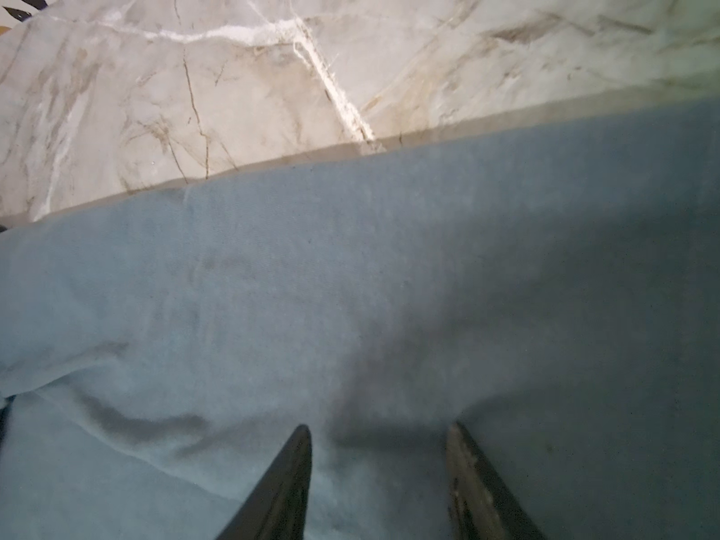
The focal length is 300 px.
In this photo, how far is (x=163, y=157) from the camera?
0.190 m

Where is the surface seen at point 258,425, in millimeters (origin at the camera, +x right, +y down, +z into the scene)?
(-42, 60, 129)

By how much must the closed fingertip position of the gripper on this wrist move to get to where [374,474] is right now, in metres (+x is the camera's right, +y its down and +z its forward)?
(0.000, 0.017, 0.012)

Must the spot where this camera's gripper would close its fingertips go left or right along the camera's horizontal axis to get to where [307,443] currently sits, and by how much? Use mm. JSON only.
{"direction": "left", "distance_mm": 20}

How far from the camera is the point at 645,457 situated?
0.244ft

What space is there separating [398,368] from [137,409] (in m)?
0.139

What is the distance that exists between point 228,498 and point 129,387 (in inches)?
3.10

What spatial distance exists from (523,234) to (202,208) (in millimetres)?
148

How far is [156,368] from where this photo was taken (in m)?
0.157

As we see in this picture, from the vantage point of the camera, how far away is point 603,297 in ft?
0.272

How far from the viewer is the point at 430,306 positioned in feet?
0.345

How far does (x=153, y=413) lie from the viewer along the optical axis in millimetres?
154

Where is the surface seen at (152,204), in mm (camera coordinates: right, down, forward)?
(-115, -35, 177)

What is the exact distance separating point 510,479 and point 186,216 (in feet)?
0.576

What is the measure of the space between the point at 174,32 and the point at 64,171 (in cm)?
13.3

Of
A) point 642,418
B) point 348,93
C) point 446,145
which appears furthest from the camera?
point 348,93

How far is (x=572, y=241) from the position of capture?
0.087 metres

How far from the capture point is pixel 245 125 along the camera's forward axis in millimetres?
162

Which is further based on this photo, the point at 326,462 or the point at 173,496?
the point at 173,496

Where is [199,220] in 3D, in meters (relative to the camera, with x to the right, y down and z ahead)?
(-0.081, -0.024, 0.160)

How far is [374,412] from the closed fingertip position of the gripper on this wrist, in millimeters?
15

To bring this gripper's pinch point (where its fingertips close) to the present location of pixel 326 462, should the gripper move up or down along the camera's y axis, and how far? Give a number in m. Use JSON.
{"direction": "down", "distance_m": 0.018}

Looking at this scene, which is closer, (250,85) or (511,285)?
(511,285)

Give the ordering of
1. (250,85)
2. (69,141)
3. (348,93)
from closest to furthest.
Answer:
(348,93)
(250,85)
(69,141)

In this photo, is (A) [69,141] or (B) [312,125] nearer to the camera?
(B) [312,125]

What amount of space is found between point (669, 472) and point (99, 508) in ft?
0.783

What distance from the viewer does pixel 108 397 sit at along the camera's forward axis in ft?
0.563
